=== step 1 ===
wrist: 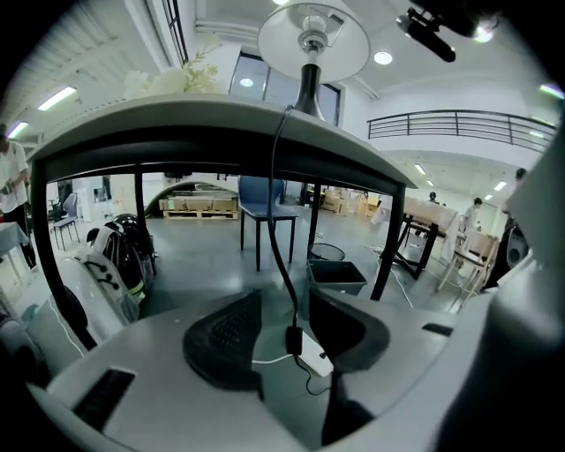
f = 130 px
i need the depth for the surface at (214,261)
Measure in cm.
96.2

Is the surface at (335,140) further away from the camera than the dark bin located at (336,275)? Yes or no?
no

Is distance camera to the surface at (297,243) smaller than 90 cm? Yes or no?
no

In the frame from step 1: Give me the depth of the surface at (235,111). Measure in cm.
11.3

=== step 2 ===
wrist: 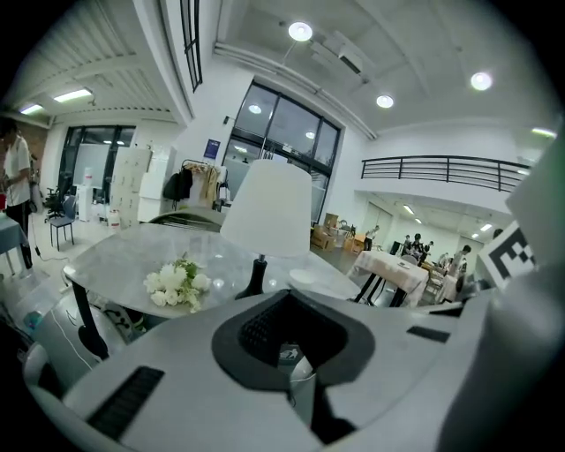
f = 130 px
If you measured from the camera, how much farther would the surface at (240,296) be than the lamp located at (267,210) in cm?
9.6

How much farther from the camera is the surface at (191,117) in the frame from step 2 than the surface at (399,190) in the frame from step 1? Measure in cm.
189.3

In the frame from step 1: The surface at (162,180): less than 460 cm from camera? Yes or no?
yes

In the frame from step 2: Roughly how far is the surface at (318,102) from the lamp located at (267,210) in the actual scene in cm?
505.9

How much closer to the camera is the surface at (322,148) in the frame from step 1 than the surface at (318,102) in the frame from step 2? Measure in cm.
312.6

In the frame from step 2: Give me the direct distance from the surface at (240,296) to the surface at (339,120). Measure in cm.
549.4

